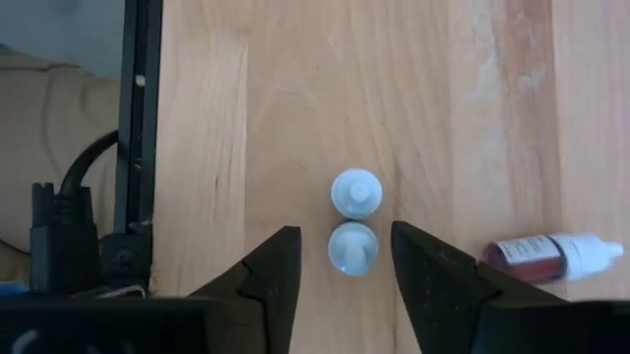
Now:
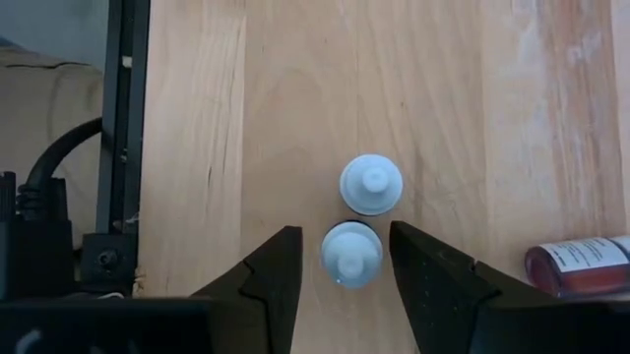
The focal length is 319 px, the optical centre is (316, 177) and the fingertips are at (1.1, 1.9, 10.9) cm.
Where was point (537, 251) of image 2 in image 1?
[492, 247]
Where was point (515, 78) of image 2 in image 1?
[476, 102]
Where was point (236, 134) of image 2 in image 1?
[240, 147]
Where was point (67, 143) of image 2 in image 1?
[91, 154]
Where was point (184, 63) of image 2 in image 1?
[193, 84]
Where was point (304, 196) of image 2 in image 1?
[300, 201]
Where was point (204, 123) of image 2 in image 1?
[211, 137]
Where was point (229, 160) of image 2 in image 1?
[234, 170]
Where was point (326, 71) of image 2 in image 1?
[318, 94]
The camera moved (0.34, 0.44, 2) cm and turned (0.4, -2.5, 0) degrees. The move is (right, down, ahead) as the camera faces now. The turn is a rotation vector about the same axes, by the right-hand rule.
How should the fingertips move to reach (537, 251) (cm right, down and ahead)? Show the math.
In image 1: (492, 247)
Lens distortion: small
With the camera's turn undone = (492, 247) rotated by (-0.4, 2.5, 0) degrees = (511, 251)
Disparity in x = 511 - 537 = -26 px
Pixels from centre = 511 - 316 = 195 px
Depth = (focal length · move right - pixels from centre · move ahead) / disparity = (319 · 0.34 - 195 · 2) / (-26) = (108.46 - 390) / (-26) = -281.54 / (-26) = 10.8 cm
Right of the camera = (x - centre x) · depth / focal length = (537 - 316) · 10.8 / 319 = 7.5 cm
Down from the camera = (y - centre y) · depth / focal length = (251 - 177) · 10.8 / 319 = 2.5 cm
From the fingertips = (right, down, depth) - fingertips = (7.5, 2.5, 10.8) - (1.1, 1.9, 10.9) = (6.4, 0.6, -0.1) cm
Would closing now pinch that exact spot? no
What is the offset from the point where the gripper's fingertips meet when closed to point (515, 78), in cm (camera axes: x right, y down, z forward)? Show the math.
In image 1: (476, 102)
Lens distortion: small
With the camera's turn undone = (476, 102) rotated by (-0.4, 2.5, 0) degrees = (494, 103)
Disparity in y = 103 - 78 = 25 px
Pixels from centre = 103 - 177 = -74 px
Depth = (focal length · move down - pixels from centre · move ahead) / disparity = (319 · 0.44 - (-74) · 2) / 25 = (140.36 - (-148)) / 25 = 288.36 / 25 = 11.5 cm
Right of the camera = (x - centre x) · depth / focal length = (515 - 316) · 11.5 / 319 = 7.2 cm
Down from the camera = (y - centre y) · depth / focal length = (78 - 177) · 11.5 / 319 = -3.6 cm
From the fingertips = (right, down, depth) - fingertips = (7.2, -3.6, 11.5) - (1.1, 1.9, 10.9) = (6.1, -5.5, 0.6) cm
Would closing now pinch that exact spot? no
